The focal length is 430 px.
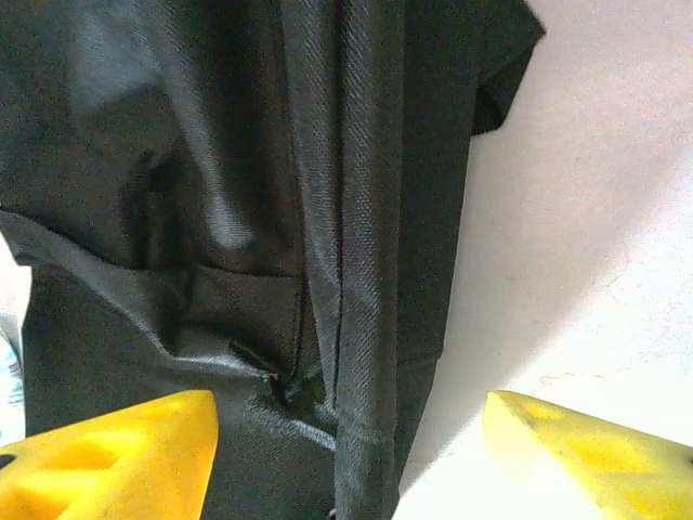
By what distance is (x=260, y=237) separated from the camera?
0.509 ft

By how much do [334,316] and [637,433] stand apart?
77 mm

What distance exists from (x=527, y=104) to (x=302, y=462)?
159 millimetres

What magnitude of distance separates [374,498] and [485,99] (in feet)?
0.48

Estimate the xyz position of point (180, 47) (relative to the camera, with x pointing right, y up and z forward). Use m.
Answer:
(-0.047, 0.061, 0.120)

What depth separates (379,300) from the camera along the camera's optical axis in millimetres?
115

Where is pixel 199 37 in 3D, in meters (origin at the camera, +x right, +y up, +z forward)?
(-0.041, 0.063, 0.120)

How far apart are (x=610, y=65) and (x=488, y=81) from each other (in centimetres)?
3.9

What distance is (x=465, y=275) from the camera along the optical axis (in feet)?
0.59

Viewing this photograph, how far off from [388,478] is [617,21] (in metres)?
0.17

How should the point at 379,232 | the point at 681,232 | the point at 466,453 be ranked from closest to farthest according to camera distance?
the point at 379,232
the point at 681,232
the point at 466,453

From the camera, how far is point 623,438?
7.0 centimetres

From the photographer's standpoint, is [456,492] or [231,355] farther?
[456,492]

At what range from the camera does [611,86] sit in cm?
14.3

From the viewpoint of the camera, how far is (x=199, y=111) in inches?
5.06

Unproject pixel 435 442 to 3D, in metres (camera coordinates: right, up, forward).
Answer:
(0.043, -0.086, 0.200)

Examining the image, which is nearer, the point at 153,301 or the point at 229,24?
the point at 229,24

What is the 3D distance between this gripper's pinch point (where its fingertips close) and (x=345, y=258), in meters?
0.04

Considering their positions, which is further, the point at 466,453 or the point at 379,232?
the point at 466,453

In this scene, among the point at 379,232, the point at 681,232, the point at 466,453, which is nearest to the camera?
the point at 379,232

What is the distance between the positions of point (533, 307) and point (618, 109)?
3.00 inches

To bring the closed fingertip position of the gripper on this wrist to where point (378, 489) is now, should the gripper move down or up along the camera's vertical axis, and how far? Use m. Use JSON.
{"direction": "down", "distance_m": 0.037}

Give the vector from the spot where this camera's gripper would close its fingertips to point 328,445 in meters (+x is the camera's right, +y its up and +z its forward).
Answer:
(-0.007, -0.033, 0.058)

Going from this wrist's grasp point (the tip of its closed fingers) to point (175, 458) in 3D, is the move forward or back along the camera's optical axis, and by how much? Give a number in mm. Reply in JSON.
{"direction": "back", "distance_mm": 20}

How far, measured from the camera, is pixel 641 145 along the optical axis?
14.1 centimetres

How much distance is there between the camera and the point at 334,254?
120mm

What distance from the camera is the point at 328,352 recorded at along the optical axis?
0.13m
